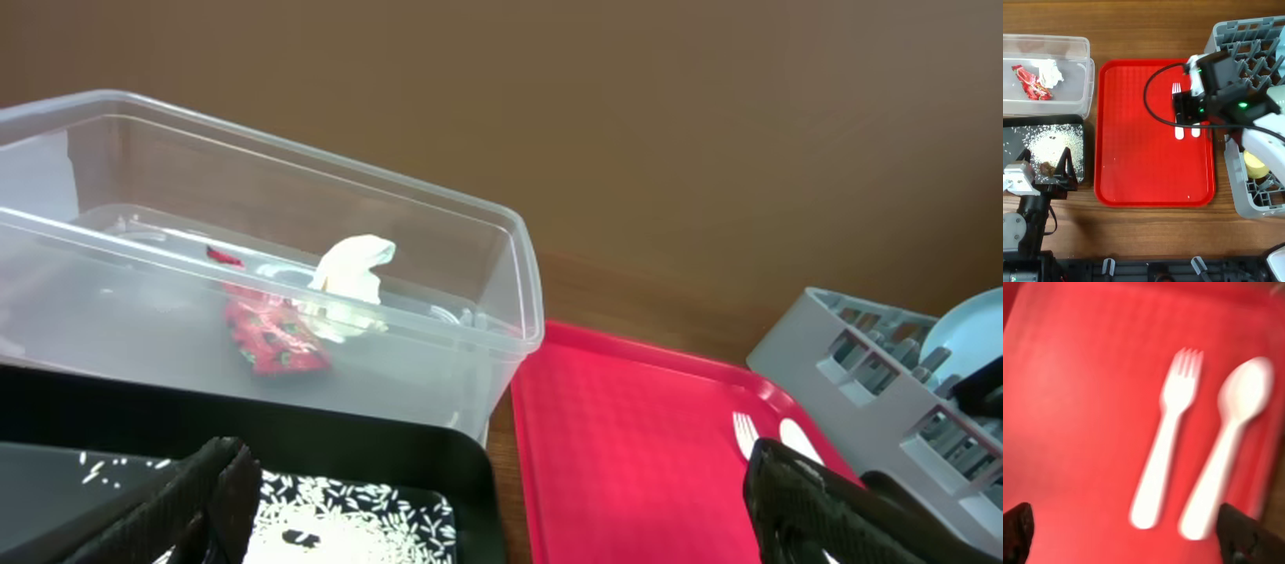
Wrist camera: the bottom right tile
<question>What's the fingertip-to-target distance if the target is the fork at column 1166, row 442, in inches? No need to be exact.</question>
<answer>about 5 inches</answer>
